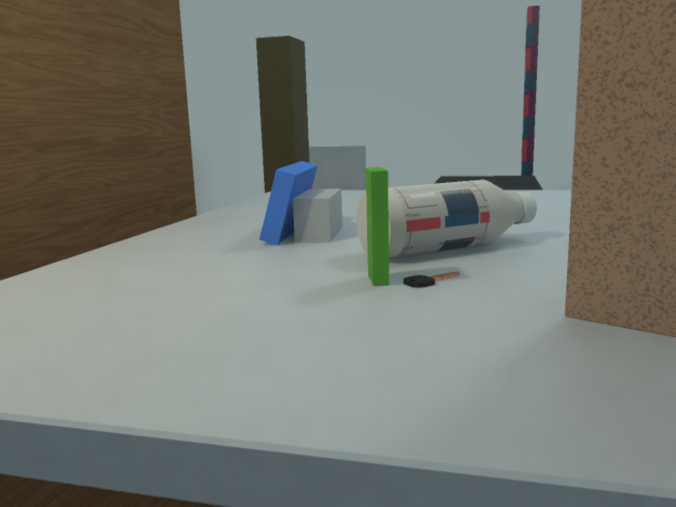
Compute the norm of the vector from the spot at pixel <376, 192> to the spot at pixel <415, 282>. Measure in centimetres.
About 7.0 centimetres
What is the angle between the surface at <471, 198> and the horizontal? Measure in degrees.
About 53°
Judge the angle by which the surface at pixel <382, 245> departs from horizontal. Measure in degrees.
About 90°
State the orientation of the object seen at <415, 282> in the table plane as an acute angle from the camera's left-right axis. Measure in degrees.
About 30°
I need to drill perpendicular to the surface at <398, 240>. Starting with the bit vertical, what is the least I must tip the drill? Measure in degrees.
About 70°
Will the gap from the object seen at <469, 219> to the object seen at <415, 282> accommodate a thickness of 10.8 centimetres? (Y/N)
N
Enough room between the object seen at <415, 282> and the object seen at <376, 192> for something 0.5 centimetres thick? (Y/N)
Y
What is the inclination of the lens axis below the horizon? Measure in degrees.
About 12°
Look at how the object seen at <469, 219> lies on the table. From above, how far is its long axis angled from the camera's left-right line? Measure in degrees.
About 25°
